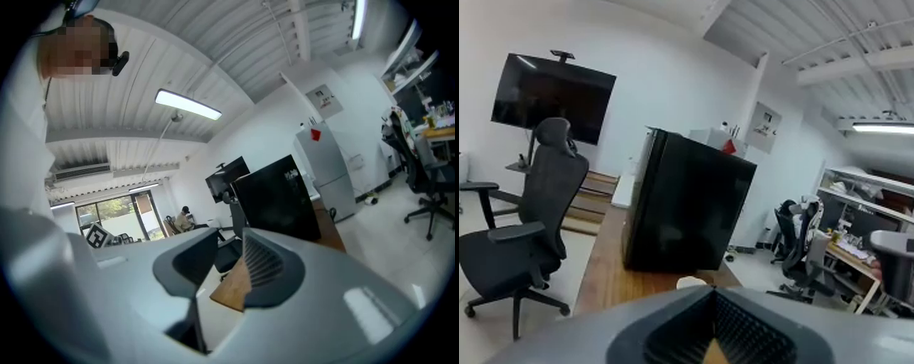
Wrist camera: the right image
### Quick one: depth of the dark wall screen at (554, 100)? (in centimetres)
154.9 centimetres

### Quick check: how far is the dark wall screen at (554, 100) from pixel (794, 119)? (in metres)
2.993 metres

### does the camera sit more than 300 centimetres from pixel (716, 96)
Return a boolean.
False

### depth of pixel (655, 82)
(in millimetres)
2084 millimetres

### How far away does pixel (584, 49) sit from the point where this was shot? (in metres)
1.805 metres

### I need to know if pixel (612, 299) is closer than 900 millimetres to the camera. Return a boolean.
True

